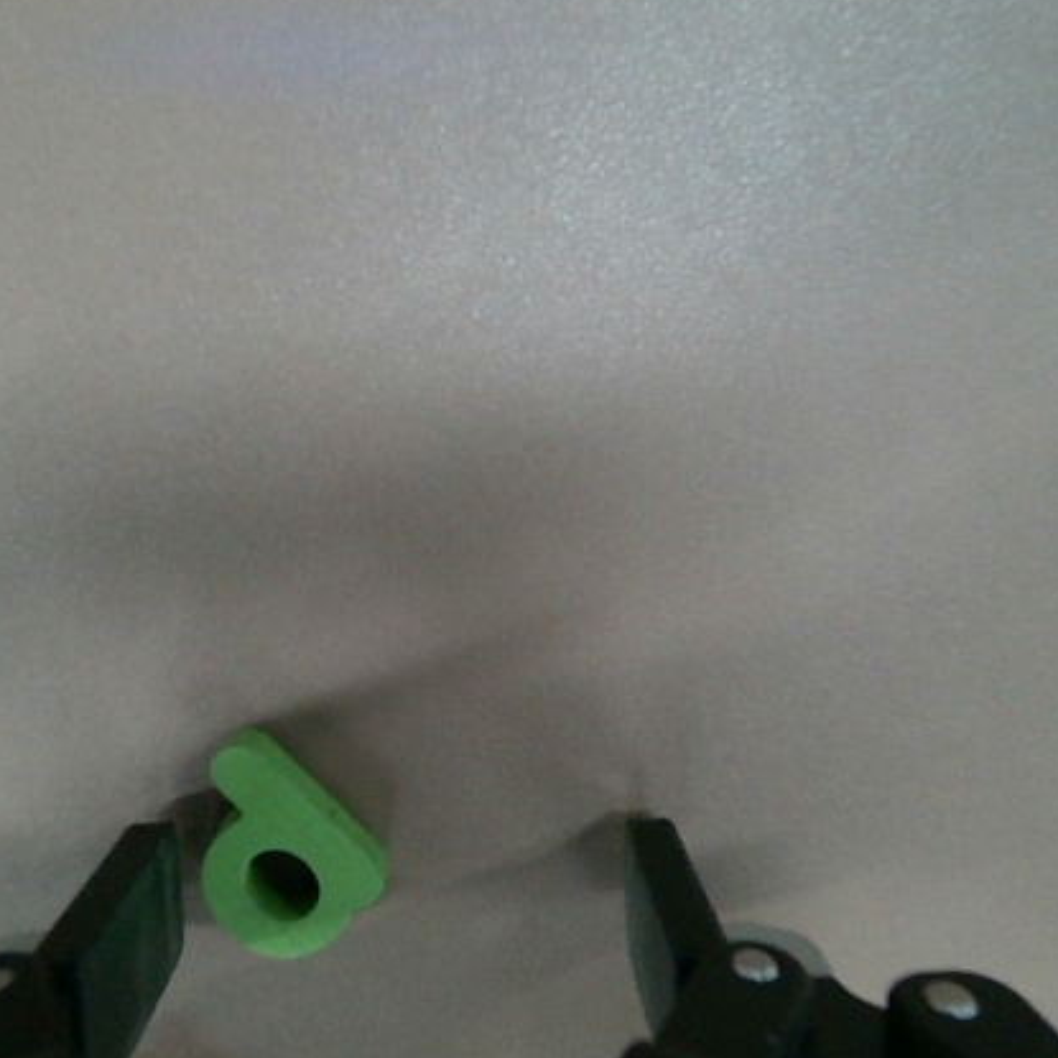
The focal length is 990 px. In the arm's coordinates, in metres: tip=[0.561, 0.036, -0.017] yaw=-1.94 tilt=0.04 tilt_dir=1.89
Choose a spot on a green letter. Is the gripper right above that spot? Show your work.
Green letter: at (289, 850)
Going straight down, the gripper lands at: (402, 855)
Error right in the picture ≈ -0.015 m
Error up in the picture ≈ 0.010 m
Picture right, in the arm's axes = (cos(yaw), sin(yaw)) = (cos(-1.94), sin(-1.94)) = (-0.361, -0.933)
Picture up, in the arm's axes = (-sin(yaw), cos(yaw)) = (0.933, -0.361)
Move = error right · picture right + error up · picture up = -0.015 · (-0.361, -0.933) + 0.010 · (0.933, -0.361) = (0.015, 0.010) m
New position = tip + move = (0.561, 0.036) + (0.015, 0.010) = (0.576, 0.046) m
Distance to move = √(0.015² + 0.010²) = 0.018 m
Lined up (within 0.02 m)? 0.018 < 0.02, so yes
